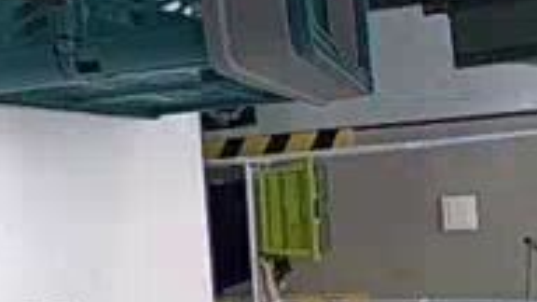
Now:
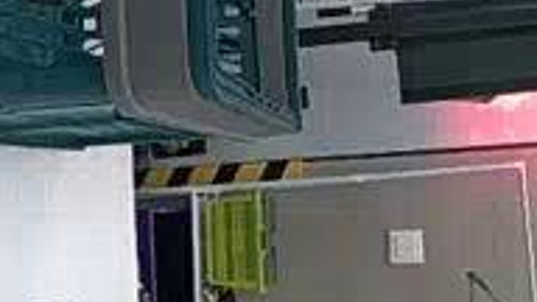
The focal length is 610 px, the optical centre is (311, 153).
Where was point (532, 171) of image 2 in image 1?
out of view
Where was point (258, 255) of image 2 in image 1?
[312, 224]
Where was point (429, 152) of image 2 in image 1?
[479, 117]
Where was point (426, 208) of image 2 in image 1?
[480, 173]
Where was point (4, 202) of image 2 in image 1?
[89, 169]
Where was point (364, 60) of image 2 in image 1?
[415, 24]
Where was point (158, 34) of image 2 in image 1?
out of view
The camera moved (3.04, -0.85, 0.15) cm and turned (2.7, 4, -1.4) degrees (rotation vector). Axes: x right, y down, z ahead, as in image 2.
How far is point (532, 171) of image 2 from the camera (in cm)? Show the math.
Match in image 1: out of view, so can't triangulate
Estimated depth: about 222.7 cm
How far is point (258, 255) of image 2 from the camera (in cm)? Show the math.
Match in image 1: (312, 224)
Lens distortion: small
Corrected for the turn = (312, 224) rotated by (-2.7, -4, 1.4) degrees = (267, 253)
Shift in x = 267 - 258 = 9 px, too small to triangulate
Estimated depth: about 203.4 cm
